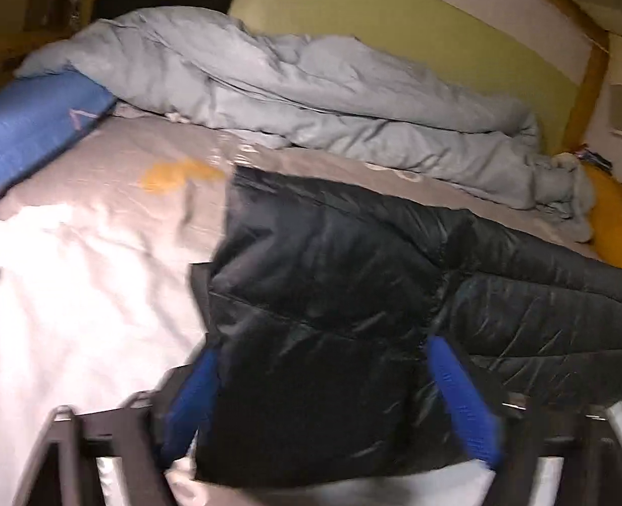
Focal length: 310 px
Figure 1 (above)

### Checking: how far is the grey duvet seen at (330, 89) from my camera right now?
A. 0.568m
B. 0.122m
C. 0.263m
A.

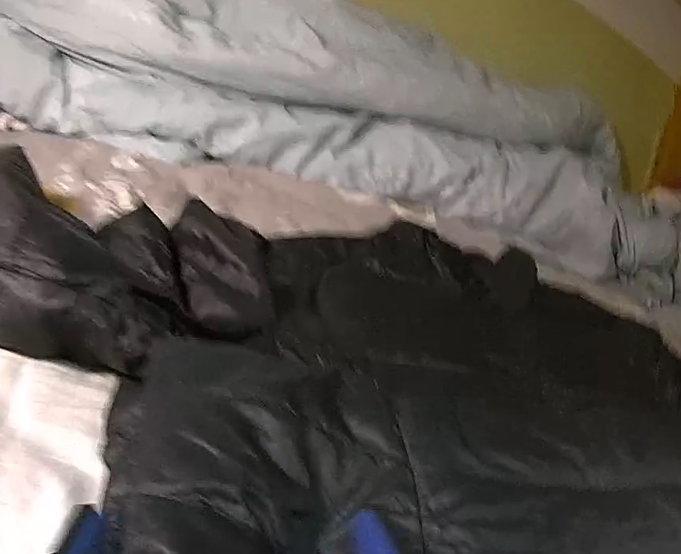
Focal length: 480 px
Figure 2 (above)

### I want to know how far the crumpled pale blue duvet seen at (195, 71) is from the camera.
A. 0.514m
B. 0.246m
A.

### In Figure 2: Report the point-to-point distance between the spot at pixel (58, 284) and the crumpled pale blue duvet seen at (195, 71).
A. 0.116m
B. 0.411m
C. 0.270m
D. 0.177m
B.

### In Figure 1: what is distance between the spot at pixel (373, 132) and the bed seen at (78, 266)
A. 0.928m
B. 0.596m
B.

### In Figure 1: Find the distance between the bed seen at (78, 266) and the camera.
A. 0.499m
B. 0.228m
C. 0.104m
B.

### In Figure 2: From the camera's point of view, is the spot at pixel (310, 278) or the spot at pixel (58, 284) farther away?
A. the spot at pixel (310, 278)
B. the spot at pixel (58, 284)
A.

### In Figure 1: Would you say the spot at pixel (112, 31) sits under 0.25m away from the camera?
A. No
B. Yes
A.

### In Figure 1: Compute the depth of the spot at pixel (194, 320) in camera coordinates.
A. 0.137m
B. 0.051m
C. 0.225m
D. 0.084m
C.

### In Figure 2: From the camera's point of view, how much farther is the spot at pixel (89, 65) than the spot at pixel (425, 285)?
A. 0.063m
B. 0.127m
B.

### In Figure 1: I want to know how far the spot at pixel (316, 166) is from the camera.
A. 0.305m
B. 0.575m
B.

